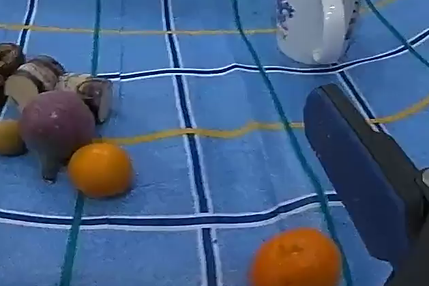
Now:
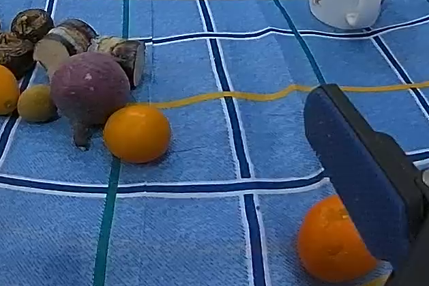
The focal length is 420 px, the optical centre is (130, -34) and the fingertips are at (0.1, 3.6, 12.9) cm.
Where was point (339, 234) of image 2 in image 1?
[293, 266]
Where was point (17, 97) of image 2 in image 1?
out of view
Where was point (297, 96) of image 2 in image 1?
[258, 133]
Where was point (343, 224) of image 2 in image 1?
[298, 257]
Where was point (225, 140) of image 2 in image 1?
[185, 176]
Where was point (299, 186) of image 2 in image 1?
[256, 220]
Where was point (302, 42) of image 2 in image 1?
[266, 79]
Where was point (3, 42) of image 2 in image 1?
out of view
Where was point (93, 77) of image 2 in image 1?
[59, 115]
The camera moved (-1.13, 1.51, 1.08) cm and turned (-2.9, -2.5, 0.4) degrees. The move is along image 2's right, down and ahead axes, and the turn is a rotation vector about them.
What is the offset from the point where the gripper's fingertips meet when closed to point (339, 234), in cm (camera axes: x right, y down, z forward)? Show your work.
Match in image 1: (293, 266)
Lens distortion: too large to triangulate
Depth by eye ≈ 14.3 cm
Right of the camera ≈ 9.4 cm
Down from the camera ≈ 12.0 cm
From the fingertips = (right, down, depth) - fingertips = (9.4, 12.0, 14.3) - (0.1, 3.6, 12.9) = (9.3, 8.4, 1.4) cm
If I closed now, would that point be between the fingertips? no
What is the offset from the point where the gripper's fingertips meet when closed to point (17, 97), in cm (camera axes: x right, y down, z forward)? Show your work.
Match in image 1: out of view, so can't triangulate
Depth by eye ≈ 27.7 cm
Right of the camera ≈ -7.9 cm
Down from the camera ≈ 9.2 cm
From the fingertips = (right, down, depth) - fingertips = (-7.9, 9.2, 27.7) - (0.1, 3.6, 12.9) = (-8.0, 5.6, 14.8) cm
If I closed now, would that point be between the fingertips? no
